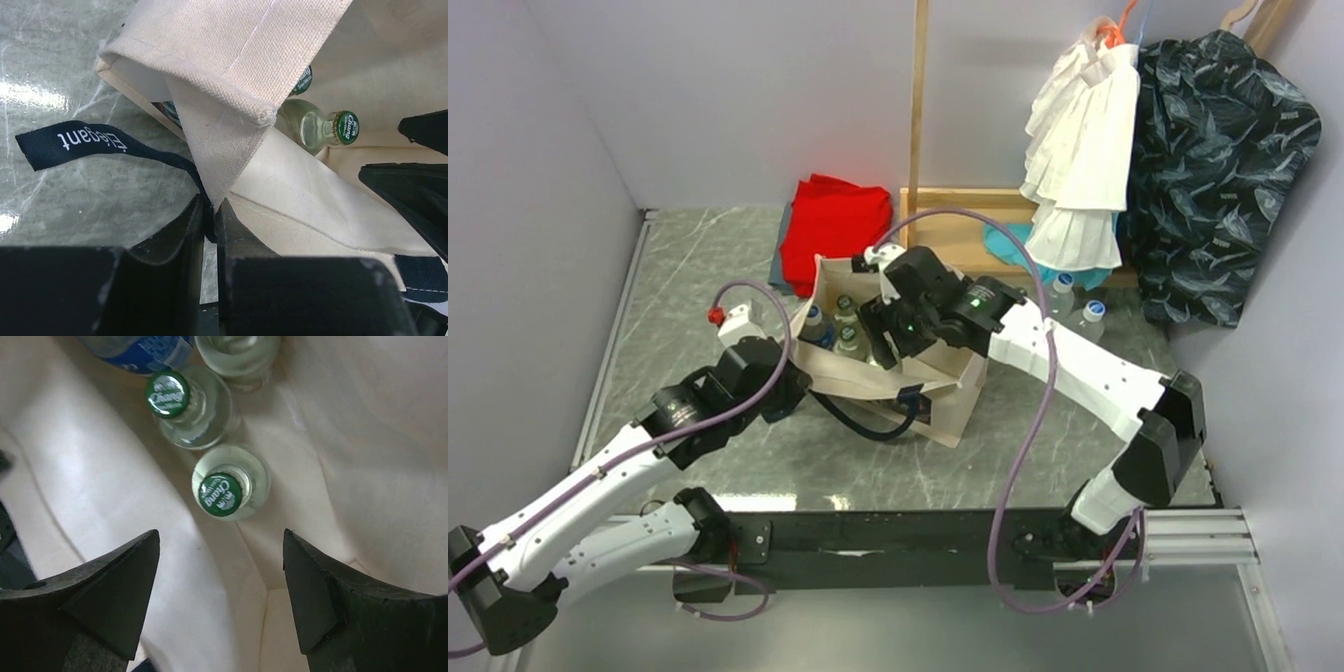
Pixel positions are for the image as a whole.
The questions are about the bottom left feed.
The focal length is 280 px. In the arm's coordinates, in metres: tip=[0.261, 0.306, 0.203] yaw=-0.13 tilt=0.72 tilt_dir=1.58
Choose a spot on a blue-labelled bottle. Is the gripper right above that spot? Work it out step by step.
Blue-labelled bottle: pixel (140, 350)
Spot straight below the gripper: (233, 513)
Gap right in the image ~ -0.052 m
Gap up in the image ~ 0.106 m
Image right, in the arm's axes = (cos(yaw), sin(yaw)) = (cos(-0.13), sin(-0.13)) = (0.992, -0.130)
Image up, in the arm's axes = (-sin(yaw), cos(yaw)) = (0.130, 0.992)
Move = gap right * image right + gap up * image up = -0.052 * (0.992, -0.130) + 0.106 * (0.130, 0.992) = (-0.038, 0.112) m
Goal = tip + move = (0.261, 0.306) + (-0.038, 0.112) = (0.223, 0.418) m
Length of the move = sqrt((-0.038)**2 + 0.112**2) = 0.118 m
Lined up (within 0.02 m)? 0.118 >= 0.02, so no
